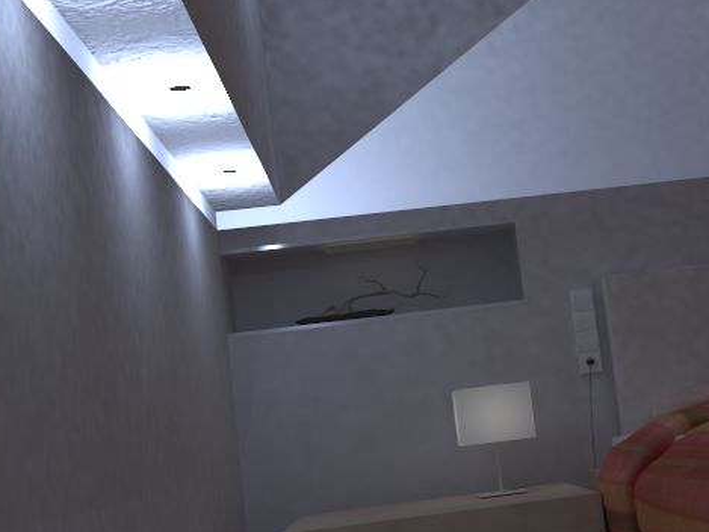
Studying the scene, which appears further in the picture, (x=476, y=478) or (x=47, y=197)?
(x=476, y=478)

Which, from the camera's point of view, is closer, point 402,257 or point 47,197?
point 47,197

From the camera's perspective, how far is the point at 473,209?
15.2ft

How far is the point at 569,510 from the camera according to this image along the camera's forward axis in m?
3.55

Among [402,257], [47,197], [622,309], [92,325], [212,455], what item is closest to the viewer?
[47,197]

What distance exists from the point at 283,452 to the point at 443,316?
2.31ft

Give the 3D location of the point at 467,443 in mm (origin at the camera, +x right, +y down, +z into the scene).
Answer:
(338, 529, 3982)

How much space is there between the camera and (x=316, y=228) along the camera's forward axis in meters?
4.63

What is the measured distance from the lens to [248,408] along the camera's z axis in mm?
4552

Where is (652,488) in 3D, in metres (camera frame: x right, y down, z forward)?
(0.69, 0.52, 3.08)

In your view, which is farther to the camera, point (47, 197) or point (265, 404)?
point (265, 404)

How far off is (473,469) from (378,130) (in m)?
1.21

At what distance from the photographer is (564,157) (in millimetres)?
4630

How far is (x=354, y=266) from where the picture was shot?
16.1 ft

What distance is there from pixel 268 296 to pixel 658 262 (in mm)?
1403

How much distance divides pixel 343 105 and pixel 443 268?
0.71 metres

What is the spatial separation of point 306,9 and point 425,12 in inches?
16.4

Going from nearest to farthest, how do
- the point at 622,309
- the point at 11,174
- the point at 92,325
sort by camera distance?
the point at 11,174 → the point at 92,325 → the point at 622,309

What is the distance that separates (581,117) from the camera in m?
4.65

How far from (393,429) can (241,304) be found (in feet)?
2.54

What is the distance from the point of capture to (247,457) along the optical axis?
4.53 metres

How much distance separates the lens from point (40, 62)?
7.55 feet

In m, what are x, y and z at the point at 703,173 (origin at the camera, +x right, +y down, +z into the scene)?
(1.22, -0.33, 4.61)
